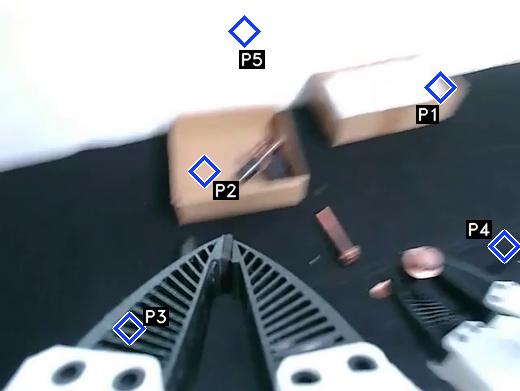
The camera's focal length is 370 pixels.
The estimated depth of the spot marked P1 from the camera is 553 mm.
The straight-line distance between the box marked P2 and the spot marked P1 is 371 mm.
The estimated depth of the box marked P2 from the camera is 503 mm.
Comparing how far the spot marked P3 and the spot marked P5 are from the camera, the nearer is the spot marked P3.
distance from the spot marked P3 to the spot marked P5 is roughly 456 mm
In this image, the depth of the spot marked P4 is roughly 439 mm.
